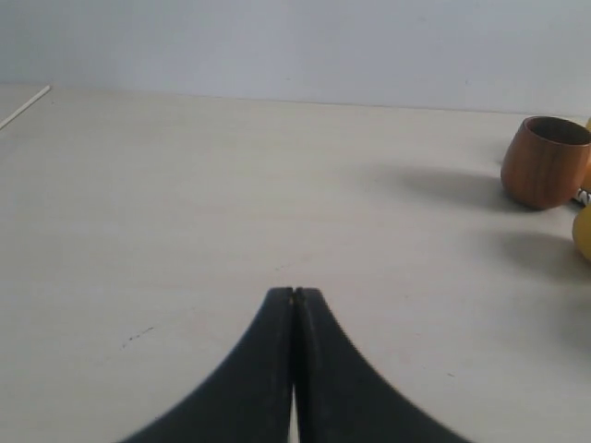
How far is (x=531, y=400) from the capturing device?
0.959ft

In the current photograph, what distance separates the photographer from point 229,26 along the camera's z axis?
60.7 cm

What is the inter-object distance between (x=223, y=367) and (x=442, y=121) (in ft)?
1.995

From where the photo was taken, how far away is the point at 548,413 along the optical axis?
286 mm

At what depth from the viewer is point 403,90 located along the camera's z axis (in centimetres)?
65.2

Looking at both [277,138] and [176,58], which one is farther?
[176,58]

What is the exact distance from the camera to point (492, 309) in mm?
354

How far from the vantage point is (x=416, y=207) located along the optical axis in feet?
1.512

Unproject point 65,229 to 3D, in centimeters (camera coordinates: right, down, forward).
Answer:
(-20.5, 2.5, 41.1)

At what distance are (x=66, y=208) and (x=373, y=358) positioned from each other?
0.314 metres

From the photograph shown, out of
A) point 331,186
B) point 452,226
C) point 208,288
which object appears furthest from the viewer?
point 331,186

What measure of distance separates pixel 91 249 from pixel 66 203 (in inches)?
3.15

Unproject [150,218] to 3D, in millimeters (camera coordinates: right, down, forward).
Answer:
(-134, 16, 428)

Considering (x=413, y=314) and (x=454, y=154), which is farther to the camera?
(x=454, y=154)

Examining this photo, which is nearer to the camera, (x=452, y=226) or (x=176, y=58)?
(x=452, y=226)

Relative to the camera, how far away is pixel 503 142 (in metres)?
0.583

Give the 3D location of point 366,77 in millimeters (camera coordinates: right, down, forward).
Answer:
(102, -173, 642)

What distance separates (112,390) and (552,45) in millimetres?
646

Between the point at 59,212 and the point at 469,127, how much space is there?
0.505 metres

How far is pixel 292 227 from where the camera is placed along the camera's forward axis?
425 millimetres

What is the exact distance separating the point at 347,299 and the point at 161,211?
199mm

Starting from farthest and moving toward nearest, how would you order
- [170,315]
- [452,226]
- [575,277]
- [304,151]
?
[304,151], [452,226], [575,277], [170,315]

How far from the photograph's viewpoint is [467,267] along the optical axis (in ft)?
1.284
